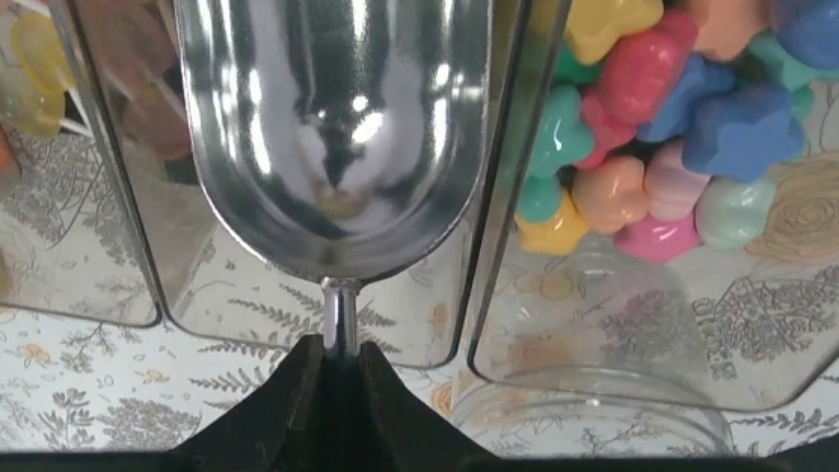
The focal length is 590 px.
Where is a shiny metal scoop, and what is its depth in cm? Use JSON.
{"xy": [334, 26], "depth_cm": 10.1}
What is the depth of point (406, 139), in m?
0.11
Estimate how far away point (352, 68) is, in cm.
10.4
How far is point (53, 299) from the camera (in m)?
0.27
